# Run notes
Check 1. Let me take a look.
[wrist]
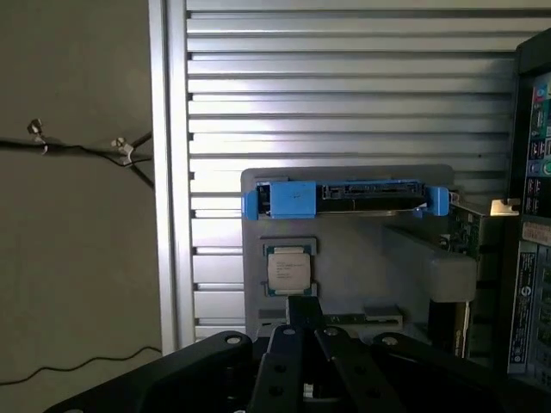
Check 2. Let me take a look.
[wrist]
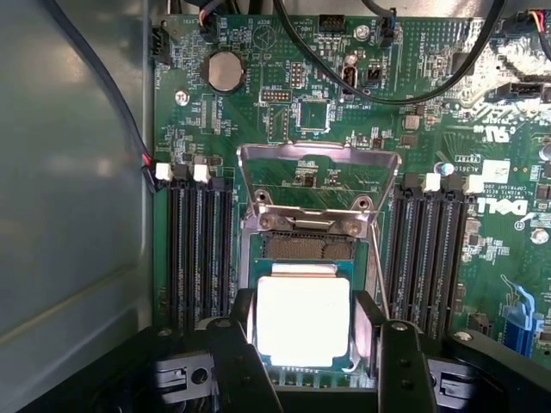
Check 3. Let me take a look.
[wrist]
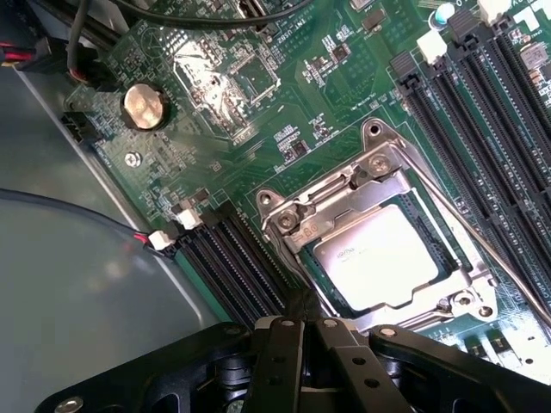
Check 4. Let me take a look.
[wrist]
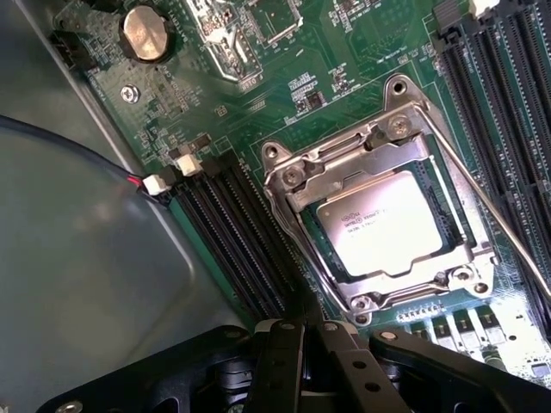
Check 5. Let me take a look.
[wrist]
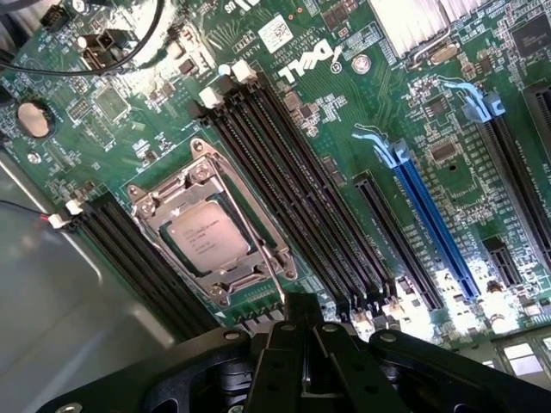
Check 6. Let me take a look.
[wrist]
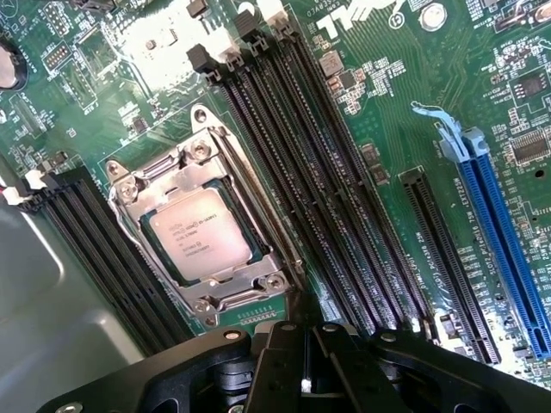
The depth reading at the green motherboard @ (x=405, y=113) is 0.13 m.
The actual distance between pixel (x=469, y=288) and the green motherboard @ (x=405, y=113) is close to 0.07 m.
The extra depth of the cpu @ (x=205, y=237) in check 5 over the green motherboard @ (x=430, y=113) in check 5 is 0.05 m.
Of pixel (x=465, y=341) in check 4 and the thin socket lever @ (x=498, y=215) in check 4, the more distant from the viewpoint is pixel (x=465, y=341) in check 4.
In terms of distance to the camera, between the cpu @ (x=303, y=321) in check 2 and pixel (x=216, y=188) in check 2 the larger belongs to pixel (x=216, y=188) in check 2.
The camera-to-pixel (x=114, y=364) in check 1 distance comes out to 1.21 m.
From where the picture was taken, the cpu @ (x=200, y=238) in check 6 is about 0.16 m away.
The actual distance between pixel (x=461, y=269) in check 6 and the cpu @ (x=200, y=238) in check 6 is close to 0.11 m.
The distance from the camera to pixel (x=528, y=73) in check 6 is 0.11 m.
